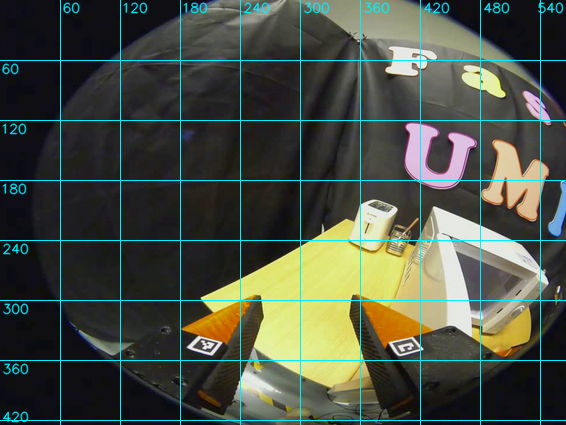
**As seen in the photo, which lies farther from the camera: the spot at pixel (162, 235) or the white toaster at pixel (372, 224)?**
the white toaster at pixel (372, 224)

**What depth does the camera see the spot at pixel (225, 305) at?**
33.3 cm

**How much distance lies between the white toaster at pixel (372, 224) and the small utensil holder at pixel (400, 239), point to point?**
14.0 cm

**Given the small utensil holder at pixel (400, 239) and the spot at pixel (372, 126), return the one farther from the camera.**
the spot at pixel (372, 126)

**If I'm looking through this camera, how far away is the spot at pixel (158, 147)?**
36.0 cm

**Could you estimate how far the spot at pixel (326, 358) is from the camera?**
22.8 cm

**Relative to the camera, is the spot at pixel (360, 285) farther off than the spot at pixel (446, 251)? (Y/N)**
Y

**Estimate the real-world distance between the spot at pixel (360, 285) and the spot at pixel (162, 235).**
55.1 cm

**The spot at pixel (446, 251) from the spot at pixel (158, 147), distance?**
63.2 cm

